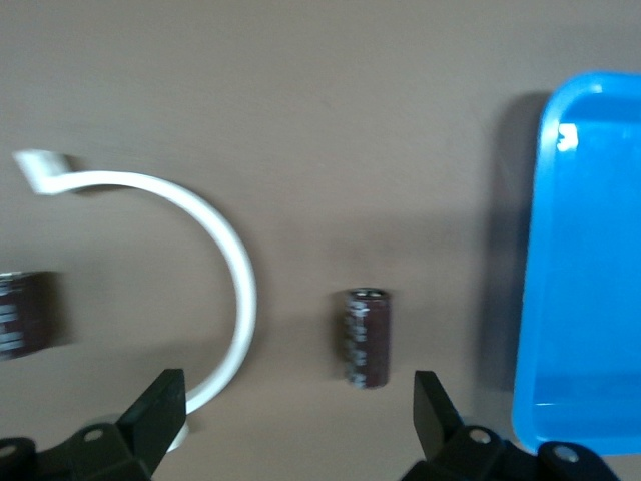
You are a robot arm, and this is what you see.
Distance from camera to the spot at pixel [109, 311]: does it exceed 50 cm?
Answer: no
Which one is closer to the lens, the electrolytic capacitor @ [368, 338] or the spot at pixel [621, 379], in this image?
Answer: the electrolytic capacitor @ [368, 338]
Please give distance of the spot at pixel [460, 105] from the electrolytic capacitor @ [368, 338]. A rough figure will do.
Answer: 17 cm
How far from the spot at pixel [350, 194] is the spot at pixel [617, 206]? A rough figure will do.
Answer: 21 cm
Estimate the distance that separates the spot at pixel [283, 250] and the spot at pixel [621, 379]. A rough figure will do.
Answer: 29 cm
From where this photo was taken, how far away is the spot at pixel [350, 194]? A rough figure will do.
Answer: 26 cm
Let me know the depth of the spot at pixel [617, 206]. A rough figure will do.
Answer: 29 cm
